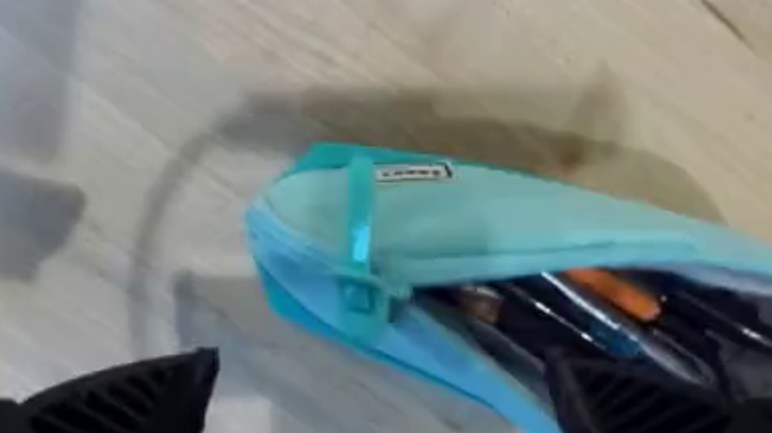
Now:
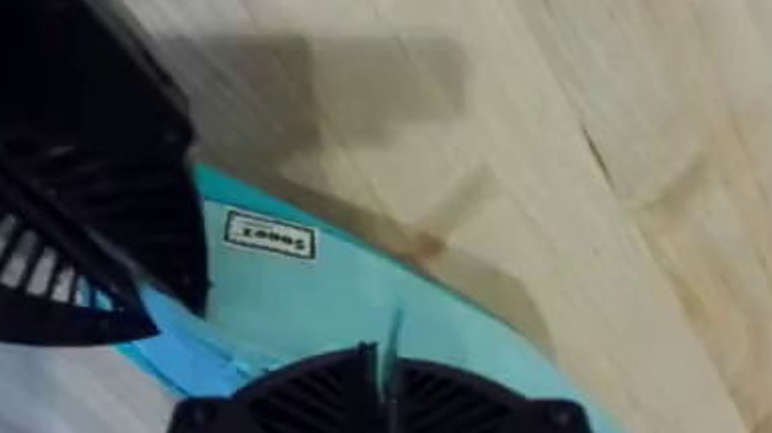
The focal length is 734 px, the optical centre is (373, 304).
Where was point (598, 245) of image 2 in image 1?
[750, 109]
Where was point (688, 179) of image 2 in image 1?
out of view
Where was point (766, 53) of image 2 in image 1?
out of view
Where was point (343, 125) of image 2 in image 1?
[452, 68]
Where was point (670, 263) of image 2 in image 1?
out of view
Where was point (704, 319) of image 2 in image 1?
out of view
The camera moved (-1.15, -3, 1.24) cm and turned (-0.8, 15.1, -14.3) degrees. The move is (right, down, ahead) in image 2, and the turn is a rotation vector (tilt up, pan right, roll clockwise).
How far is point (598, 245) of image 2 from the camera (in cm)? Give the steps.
Match in image 1: (750, 109)
Lens distortion: small
Without the rotation = (750, 109) rotated by (0.8, -15.1, 14.3) degrees = (565, 185)
Shift in y = 185 - 245 = -60 px
Pixels from centre = 185 - 304 = -119 px
Depth = (focal length * move down - pixels from centre * move ahead) / shift = (734 * (-3) - (-119) * 1.24) / (-60) = (-2202 - (-147.56)) / (-60) = -2054.44 / (-60) = 34.2 cm
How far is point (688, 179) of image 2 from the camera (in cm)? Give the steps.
Match in image 1: out of view, so can't triangulate
Estimated depth: about 34.1 cm
